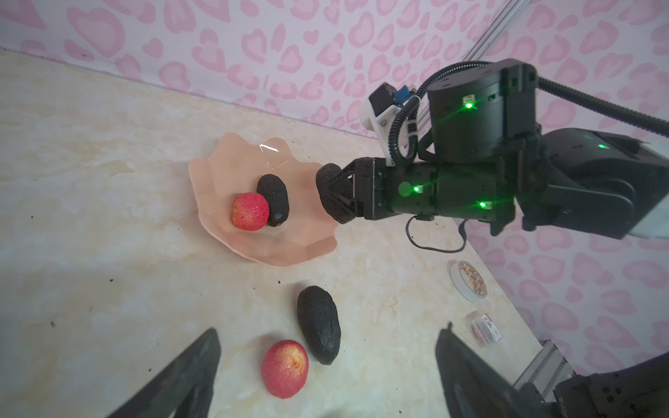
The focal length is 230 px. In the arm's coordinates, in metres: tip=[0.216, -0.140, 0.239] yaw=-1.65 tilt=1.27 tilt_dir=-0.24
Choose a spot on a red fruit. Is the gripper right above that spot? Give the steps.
Red fruit: at (249, 205)
Going straight down, the gripper lands at: (218, 410)
Gap right in the picture ≈ -0.031 m, after correcting for the viewing angle (in raw pixels, the point is right of the landing spot)
Gap up in the picture ≈ 0.205 m
Picture right, in the arm's axes = (cos(yaw), sin(yaw)) = (cos(-1.65), sin(-1.65)) = (-0.079, -0.997)
Picture up, in the arm's axes = (-sin(yaw), cos(yaw)) = (0.997, -0.079)
Move = gap right * picture right + gap up * picture up = -0.031 * (-0.079, -0.997) + 0.205 * (0.997, -0.079) = (0.207, 0.015) m
Goal = tip + move = (0.216, -0.140) + (0.207, 0.015) = (0.423, -0.125) m
Distance to move = sqrt(0.207^2 + 0.015^2) = 0.208 m
Lined up (within 0.02 m)? 0.208 >= 0.02, so no
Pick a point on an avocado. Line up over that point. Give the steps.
Avocado: at (317, 309)
Going straight down, the gripper lands at: (218, 410)
Gap right in the picture ≈ 0.088 m
Gap up in the picture ≈ 0.095 m
Picture right, in the arm's axes = (cos(yaw), sin(yaw)) = (cos(-1.65), sin(-1.65)) = (-0.079, -0.997)
Picture up, in the arm's axes = (-sin(yaw), cos(yaw)) = (0.997, -0.079)
Move = gap right * picture right + gap up * picture up = 0.088 * (-0.079, -0.997) + 0.095 * (0.997, -0.079) = (0.088, -0.095) m
Goal = tip + move = (0.216, -0.140) + (0.088, -0.095) = (0.304, -0.235) m
Distance to move = sqrt(0.088^2 + (-0.095)^2) = 0.129 m
Lined up before the move (within 0.02 m)? 0.129 >= 0.02, so no
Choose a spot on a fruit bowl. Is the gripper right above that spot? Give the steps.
Fruit bowl: at (226, 175)
Going straight down, the gripper lands at: (218, 410)
Gap right in the picture ≈ -0.077 m, after correcting for the viewing angle (in raw pixels, the point is right of the landing spot)
Gap up in the picture ≈ 0.278 m
Picture right, in the arm's axes = (cos(yaw), sin(yaw)) = (cos(-1.65), sin(-1.65)) = (-0.079, -0.997)
Picture up, in the arm's axes = (-sin(yaw), cos(yaw)) = (0.997, -0.079)
Move = gap right * picture right + gap up * picture up = -0.077 * (-0.079, -0.997) + 0.278 * (0.997, -0.079) = (0.283, 0.055) m
Goal = tip + move = (0.216, -0.140) + (0.283, 0.055) = (0.499, -0.085) m
Distance to move = sqrt(0.283^2 + 0.055^2) = 0.288 m
Lined up (within 0.02 m)? 0.288 >= 0.02, so no
